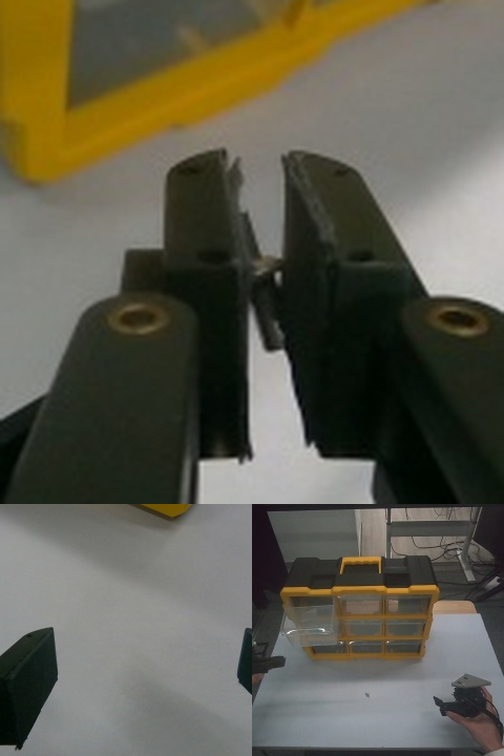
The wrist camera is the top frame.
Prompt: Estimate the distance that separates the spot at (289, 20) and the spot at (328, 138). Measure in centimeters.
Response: It comes to 5.3 centimeters.

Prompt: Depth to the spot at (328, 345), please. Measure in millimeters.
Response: Its depth is about 90 millimeters.

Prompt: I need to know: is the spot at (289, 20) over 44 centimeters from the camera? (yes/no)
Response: no

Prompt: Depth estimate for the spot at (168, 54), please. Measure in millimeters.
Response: I'd say 272 millimeters.

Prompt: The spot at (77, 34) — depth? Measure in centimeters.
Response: Looks like 21.8 centimeters.

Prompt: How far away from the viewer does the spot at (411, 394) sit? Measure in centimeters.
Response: About 7.7 centimeters from the camera.

